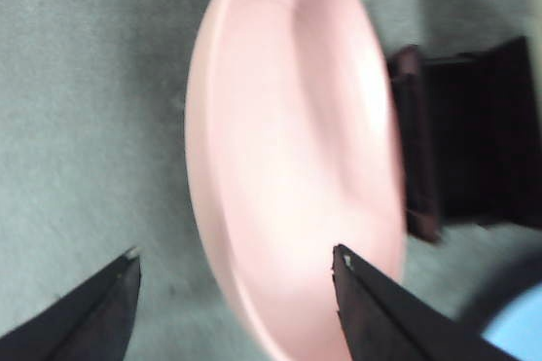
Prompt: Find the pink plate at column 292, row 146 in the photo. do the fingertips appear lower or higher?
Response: In the photo, the fingertips appear lower than the pink plate at column 292, row 146.

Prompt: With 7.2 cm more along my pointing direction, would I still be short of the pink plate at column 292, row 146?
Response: yes

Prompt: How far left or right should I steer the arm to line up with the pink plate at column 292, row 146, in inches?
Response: Best guess: 1.2 in right.

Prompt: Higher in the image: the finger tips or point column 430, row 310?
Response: The finger tips are higher in the image.

